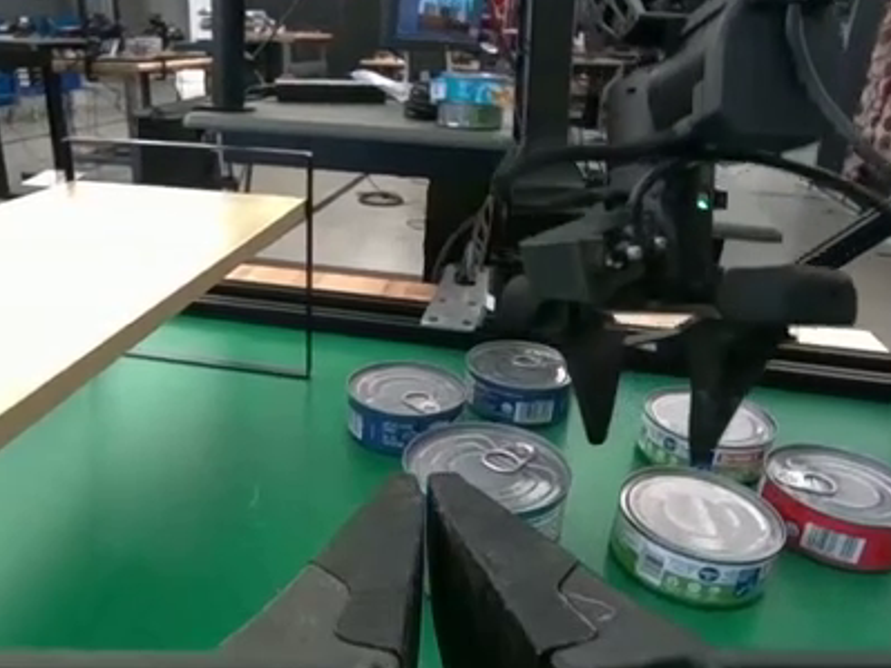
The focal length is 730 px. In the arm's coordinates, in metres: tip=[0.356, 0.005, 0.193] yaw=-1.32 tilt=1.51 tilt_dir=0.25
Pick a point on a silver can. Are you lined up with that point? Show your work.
Silver can: pixel (503, 459)
Where the gripper would land if it went straight down: below the image
Gap right in the image ~ 0.070 m
Gap up in the image ~ 0.238 m
Image right, in the arm's axes = (cos(yaw), sin(yaw)) = (cos(-1.32), sin(-1.32)) = (0.248, -0.969)
Image up, in the arm's axes = (-sin(yaw), cos(yaw)) = (0.969, 0.248)
Move = gap right * image right + gap up * image up = 0.070 * (0.248, -0.969) + 0.238 * (0.969, 0.248) = (0.248, -0.009) m
Target = tip + move = (0.356, 0.005) + (0.248, -0.009) = (0.604, -0.004) m
Distance to move = sqrt(0.248**2 + (-0.009)**2) = 0.248 m
Lined up (within 0.02 m)? 0.248 >= 0.02, so no
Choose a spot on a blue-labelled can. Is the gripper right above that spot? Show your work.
Blue-labelled can: pixel (405, 394)
Where the gripper would land if it went straight down: below the image
Gap right in the image ~ 0.028 m
Gap up in the image ~ 0.372 m
Image right, in the arm's axes = (cos(yaw), sin(yaw)) = (cos(-1.32), sin(-1.32)) = (0.248, -0.969)
Image up, in the arm's axes = (-sin(yaw), cos(yaw)) = (0.969, 0.248)
Move = gap right * image right + gap up * image up = 0.028 * (0.248, -0.969) + 0.372 * (0.969, 0.248) = (0.367, 0.065) m
Target = tip + move = (0.356, 0.005) + (0.367, 0.065) = (0.723, 0.070) m
Distance to move = sqrt(0.367**2 + 0.065**2) = 0.373 m
Lined up (within 0.02 m)? 0.373 >= 0.02, so no
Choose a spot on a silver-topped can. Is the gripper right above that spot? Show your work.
Silver-topped can: pixel (697, 532)
Where the gripper would land if it went straight down: below the image
Gap right in the image ~ 0.174 m
Gap up in the image ~ 0.222 m
Image right, in the arm's axes = (cos(yaw), sin(yaw)) = (cos(-1.32), sin(-1.32)) = (0.248, -0.969)
Image up, in the arm's axes = (-sin(yaw), cos(yaw)) = (0.969, 0.248)
Move = gap right * image right + gap up * image up = 0.174 * (0.248, -0.969) + 0.222 * (0.969, 0.248) = (0.258, -0.114) m
Target = tip + move = (0.356, 0.005) + (0.258, -0.114) = (0.614, -0.109) m
Distance to move = sqrt(0.258**2 + (-0.114)**2) = 0.282 m
Lined up (within 0.02 m)? 0.282 >= 0.02, so no
